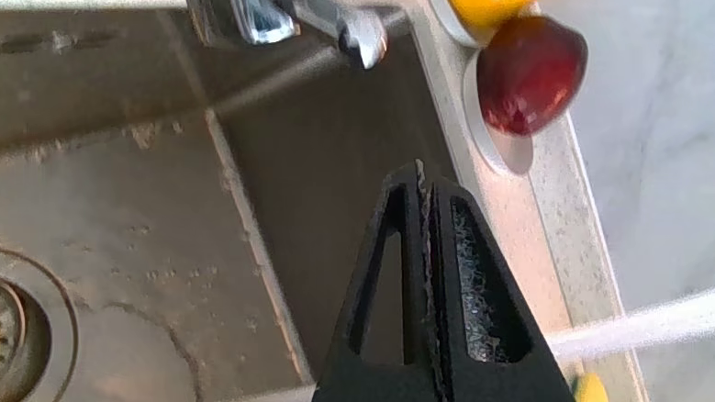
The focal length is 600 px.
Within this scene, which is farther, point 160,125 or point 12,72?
point 160,125

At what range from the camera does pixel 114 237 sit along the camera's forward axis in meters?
0.431

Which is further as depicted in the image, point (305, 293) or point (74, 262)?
point (305, 293)

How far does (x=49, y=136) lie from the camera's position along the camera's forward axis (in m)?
0.400

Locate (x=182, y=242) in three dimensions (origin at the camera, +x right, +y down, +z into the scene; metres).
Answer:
(-0.138, 0.033, 0.473)

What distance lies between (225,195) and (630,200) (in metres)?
0.341

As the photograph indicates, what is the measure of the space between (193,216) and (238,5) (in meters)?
0.328

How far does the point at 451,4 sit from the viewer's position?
0.437m

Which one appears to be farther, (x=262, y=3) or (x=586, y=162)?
(x=586, y=162)

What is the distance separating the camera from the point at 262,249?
1.742ft

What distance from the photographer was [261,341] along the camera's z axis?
1.683ft

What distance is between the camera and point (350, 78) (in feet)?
1.488

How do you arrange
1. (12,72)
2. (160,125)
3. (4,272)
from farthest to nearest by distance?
(160,125) > (4,272) > (12,72)

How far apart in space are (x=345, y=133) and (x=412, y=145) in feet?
0.185

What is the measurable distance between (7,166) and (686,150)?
0.489m

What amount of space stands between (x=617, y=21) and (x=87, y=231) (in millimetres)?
424

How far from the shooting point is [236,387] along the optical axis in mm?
480

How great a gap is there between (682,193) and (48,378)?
479 mm

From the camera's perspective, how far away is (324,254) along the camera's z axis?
19.83 inches

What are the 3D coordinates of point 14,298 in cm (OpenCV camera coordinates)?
(-21.9, 6.2, 38.0)

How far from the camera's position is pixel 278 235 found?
0.521 metres

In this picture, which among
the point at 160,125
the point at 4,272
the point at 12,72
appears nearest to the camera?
the point at 12,72

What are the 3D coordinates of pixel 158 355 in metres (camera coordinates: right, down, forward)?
(-0.144, 0.112, 0.433)
